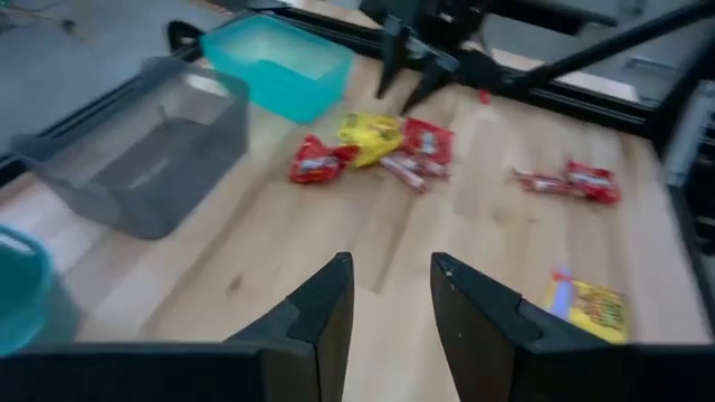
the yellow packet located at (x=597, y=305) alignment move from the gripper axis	right 212 millimeters, then down 149 millimeters
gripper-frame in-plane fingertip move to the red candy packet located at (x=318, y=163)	left 60 millimeters, then down 44 millimeters
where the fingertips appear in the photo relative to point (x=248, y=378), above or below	above
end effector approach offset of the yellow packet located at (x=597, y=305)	189 millimeters
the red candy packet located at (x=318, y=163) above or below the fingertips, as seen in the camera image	above
